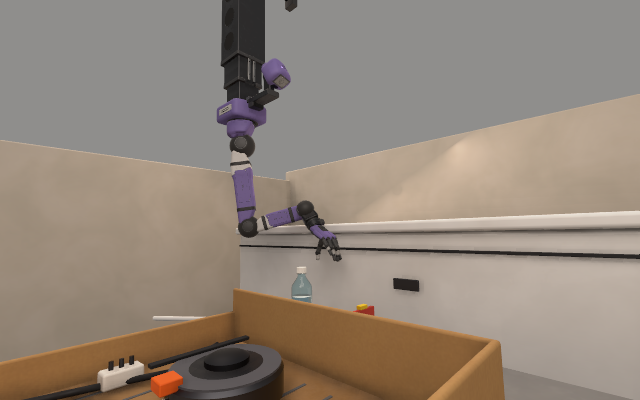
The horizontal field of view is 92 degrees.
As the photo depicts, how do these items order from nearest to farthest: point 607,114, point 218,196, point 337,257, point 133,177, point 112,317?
point 337,257, point 607,114, point 112,317, point 133,177, point 218,196

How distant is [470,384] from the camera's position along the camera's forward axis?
383mm

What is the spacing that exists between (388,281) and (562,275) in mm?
533

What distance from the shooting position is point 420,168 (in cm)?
228.1

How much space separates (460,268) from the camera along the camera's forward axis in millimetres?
1004

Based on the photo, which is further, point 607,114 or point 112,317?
point 112,317

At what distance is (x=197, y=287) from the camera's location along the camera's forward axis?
2.46 m

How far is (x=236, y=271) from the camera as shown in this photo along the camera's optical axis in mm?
2724

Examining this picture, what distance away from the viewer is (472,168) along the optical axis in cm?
203.3

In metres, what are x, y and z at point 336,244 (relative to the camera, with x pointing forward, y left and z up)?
(1.225, -0.065, -0.175)

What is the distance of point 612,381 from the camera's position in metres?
0.75

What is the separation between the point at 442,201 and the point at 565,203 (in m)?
0.67

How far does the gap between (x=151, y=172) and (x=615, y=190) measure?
2.81 meters

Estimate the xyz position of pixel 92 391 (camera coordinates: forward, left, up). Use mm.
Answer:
(646, 471, -396)

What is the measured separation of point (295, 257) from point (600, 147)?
166.4 centimetres

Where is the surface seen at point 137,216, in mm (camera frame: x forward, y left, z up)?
(2196, 1284, -116)

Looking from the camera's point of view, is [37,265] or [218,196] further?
[218,196]

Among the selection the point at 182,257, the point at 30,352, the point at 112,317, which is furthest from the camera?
the point at 182,257

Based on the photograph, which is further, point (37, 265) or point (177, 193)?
point (177, 193)

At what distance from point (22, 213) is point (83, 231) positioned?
0.30 meters

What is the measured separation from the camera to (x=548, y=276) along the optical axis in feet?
2.78

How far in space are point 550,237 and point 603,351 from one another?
0.949 feet

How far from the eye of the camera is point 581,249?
31.61 inches
